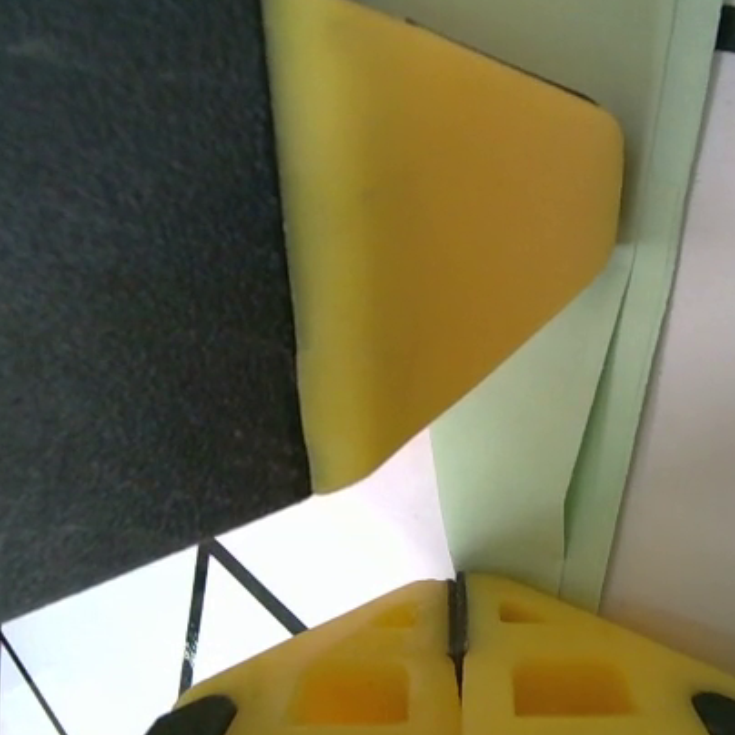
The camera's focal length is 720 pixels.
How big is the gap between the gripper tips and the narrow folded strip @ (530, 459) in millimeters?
24mm.

